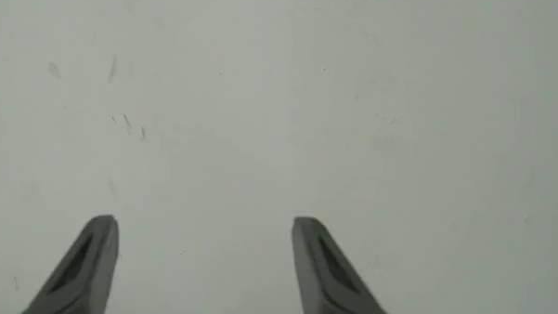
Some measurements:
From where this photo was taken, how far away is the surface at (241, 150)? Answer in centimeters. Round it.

~49cm.

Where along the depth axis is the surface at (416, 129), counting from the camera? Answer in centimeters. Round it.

~51cm.

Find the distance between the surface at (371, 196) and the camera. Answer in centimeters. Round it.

~52cm.

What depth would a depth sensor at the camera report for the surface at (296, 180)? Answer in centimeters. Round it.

~51cm.

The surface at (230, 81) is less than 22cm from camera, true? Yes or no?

No.

